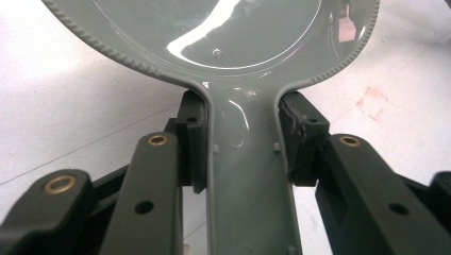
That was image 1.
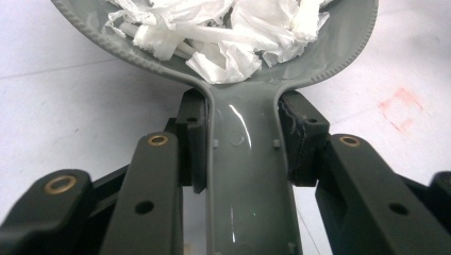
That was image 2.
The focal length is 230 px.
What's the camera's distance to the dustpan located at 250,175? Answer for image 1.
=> The camera is 8.9cm from the dustpan located at 250,175.
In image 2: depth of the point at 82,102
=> 13.2cm, roughly.
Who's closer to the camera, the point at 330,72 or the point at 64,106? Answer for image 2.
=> It's the point at 330,72.
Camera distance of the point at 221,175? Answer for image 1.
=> Somewhere near 8.8cm.
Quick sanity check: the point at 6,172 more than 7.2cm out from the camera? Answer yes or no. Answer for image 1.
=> Yes.
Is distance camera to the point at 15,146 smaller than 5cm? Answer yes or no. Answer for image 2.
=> No.
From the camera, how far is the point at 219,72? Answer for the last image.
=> Maybe 10.9cm.
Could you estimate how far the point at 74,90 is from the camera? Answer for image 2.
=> Roughly 13.4cm.
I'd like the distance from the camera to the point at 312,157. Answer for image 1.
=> 8.4cm, roughly.
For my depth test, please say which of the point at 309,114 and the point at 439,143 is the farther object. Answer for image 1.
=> Looks like the point at 439,143.
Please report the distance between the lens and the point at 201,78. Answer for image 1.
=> That's 11.2cm.
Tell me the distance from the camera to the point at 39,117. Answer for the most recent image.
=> Close to 12.3cm.
